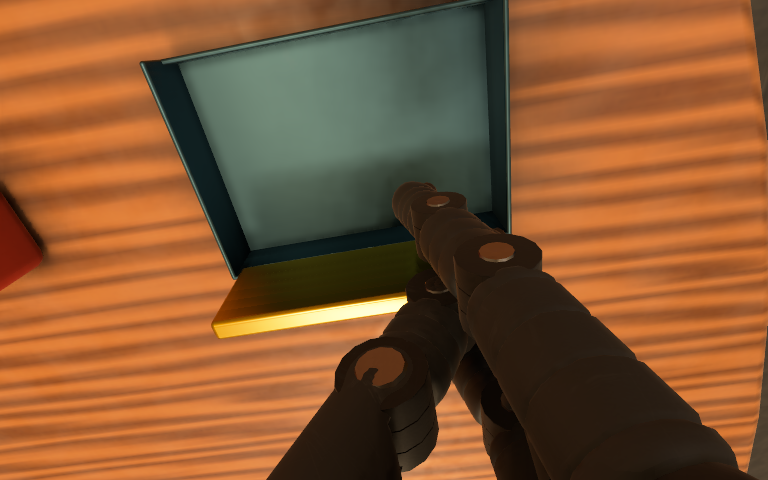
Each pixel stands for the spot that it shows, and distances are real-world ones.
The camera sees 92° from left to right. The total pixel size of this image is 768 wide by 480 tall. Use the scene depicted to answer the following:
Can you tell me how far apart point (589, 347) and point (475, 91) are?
0.667 ft

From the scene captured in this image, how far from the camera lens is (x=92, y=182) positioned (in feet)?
0.814

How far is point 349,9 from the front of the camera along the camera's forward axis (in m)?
0.206

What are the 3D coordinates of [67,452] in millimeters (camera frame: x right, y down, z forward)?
(-319, 214, 377)

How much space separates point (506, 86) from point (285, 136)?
0.132 m

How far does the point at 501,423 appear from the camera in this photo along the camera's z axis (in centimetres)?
9.3

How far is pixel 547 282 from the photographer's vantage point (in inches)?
2.60

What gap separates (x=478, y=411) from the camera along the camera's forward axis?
0.342 feet

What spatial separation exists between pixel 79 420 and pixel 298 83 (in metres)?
0.381

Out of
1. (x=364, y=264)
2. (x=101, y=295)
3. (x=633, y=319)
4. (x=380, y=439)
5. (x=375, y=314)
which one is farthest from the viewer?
(x=633, y=319)

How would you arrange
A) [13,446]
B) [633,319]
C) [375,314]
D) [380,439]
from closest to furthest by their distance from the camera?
[380,439]
[375,314]
[633,319]
[13,446]

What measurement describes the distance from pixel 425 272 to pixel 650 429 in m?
0.077

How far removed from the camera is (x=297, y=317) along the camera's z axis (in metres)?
0.186

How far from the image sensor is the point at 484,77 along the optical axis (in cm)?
22.0

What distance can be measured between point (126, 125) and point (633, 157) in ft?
1.070

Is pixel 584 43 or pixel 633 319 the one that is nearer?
pixel 584 43

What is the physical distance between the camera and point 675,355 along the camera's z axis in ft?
1.098

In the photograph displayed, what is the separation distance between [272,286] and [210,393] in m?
0.202

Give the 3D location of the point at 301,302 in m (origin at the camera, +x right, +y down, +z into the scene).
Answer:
(-0.042, 0.032, 0.190)

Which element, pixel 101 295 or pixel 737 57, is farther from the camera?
pixel 101 295

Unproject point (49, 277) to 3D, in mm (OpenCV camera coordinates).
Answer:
(-252, 28, 281)

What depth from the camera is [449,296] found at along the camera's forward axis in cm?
10.2

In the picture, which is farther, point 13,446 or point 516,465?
point 13,446
